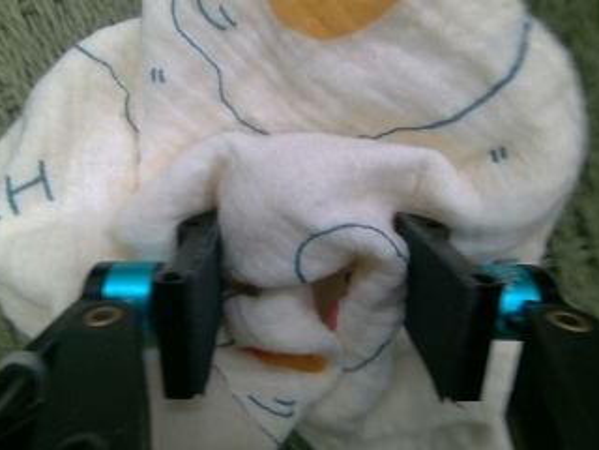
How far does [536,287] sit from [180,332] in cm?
6.6

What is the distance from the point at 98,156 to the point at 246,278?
4.7 cm

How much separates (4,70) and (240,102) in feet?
0.274

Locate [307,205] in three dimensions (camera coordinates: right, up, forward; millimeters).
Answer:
(2, 4, 85)

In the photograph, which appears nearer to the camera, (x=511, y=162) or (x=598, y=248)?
(x=511, y=162)

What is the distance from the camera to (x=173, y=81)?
9.2 cm

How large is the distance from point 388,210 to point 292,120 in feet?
0.099

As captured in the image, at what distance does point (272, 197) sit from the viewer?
85mm

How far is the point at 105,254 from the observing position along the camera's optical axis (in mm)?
95

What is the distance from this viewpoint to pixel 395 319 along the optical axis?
0.307 feet

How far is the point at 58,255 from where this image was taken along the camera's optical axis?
9.3 centimetres

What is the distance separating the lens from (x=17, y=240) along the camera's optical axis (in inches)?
3.63

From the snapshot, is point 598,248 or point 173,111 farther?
point 598,248

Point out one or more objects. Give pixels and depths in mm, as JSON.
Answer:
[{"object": "cloth", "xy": [313, 188], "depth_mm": 86}]

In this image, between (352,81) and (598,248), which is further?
(598,248)

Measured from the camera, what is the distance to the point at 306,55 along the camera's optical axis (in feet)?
0.297

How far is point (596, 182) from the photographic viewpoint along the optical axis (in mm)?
113

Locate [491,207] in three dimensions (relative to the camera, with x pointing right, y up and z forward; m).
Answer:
(0.041, 0.004, 0.090)
